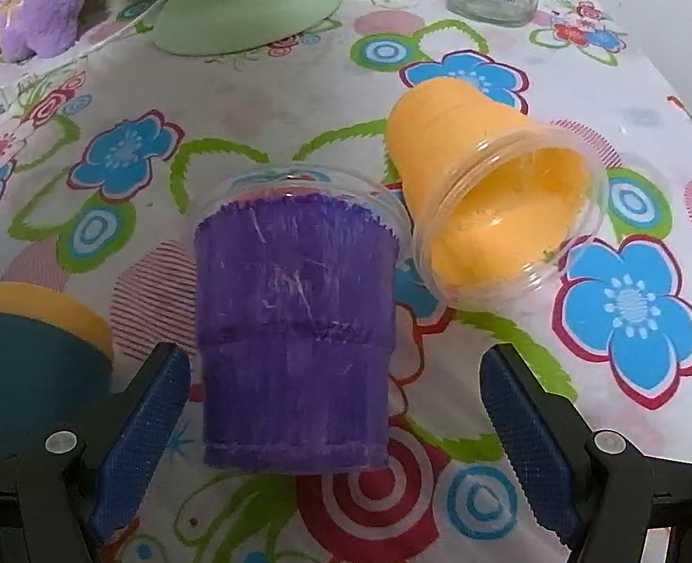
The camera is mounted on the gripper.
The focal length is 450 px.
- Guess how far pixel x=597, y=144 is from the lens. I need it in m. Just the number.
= 0.223
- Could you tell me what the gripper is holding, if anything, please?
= The gripper doesn't appear to be holding anything, as its fingers are open.
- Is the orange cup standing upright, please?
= No, it's on its side.
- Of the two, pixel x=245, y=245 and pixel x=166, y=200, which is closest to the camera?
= pixel x=245, y=245
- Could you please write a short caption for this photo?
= A robot gripper is positioned around a purple cup on a floral tablecloth, with an orange cup lying nearby.
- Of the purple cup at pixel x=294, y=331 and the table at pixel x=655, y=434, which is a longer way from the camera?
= table
